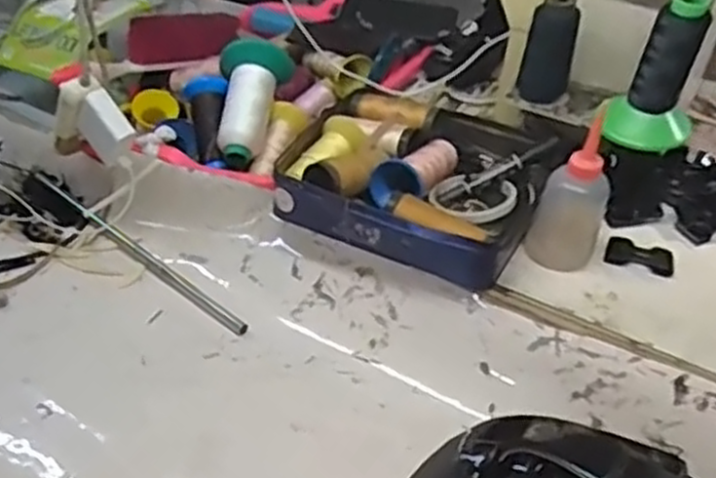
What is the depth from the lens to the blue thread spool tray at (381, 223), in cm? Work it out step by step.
Opposite edges: (299, 133), (531, 222)
Real span across the line of sight: about 27.4 cm
Apparent span = sqrt((531 - 299)^2 + (222 - 133)^2) = 248 px
Focal length: about 780 px
Depth = focal length * real span / apparent span = 780 * 27.4 / 248 = 86.2 cm
